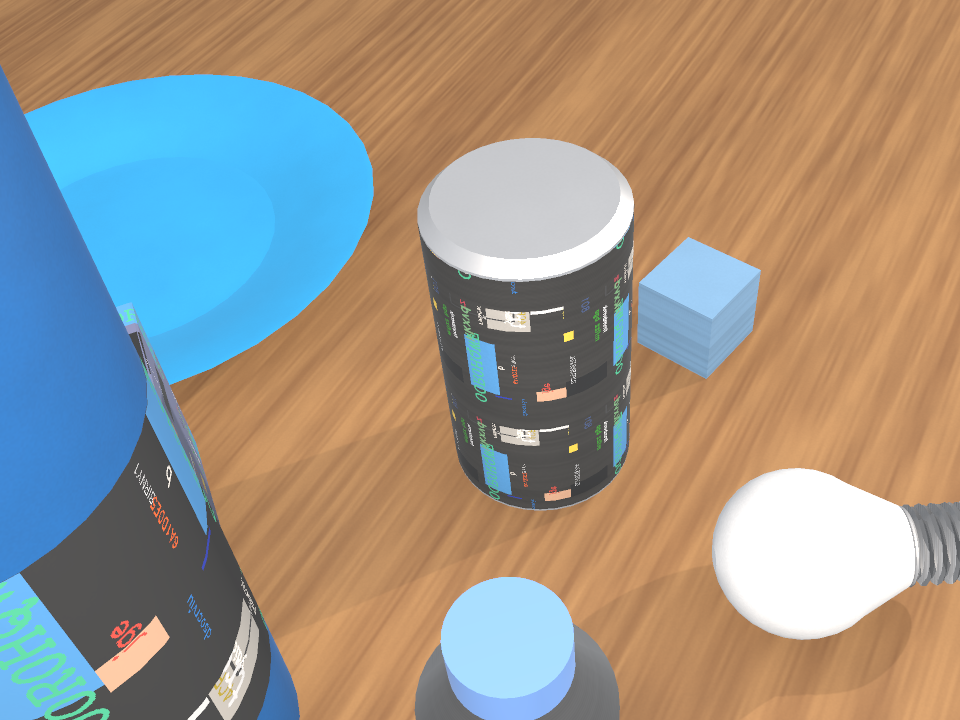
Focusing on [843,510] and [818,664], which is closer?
[843,510]

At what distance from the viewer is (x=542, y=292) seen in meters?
0.30

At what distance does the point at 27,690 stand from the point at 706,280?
283mm

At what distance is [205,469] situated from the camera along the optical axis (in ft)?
1.36

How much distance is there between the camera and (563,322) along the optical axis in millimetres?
315

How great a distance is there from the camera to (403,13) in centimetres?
64.5

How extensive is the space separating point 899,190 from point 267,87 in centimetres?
32.2

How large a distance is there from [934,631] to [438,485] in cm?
17.7

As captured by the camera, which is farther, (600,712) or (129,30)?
(129,30)

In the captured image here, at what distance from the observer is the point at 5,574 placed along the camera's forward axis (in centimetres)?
20.1

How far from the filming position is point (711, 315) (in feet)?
1.31

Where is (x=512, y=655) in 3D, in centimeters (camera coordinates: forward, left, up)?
(23.4, -0.7, -6.5)

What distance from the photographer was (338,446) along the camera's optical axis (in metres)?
0.42

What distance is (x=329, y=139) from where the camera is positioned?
0.53 m

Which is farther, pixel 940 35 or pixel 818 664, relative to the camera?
pixel 940 35

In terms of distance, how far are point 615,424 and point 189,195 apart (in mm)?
274

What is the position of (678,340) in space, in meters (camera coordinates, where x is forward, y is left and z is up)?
(0.421, -0.079, 0.008)
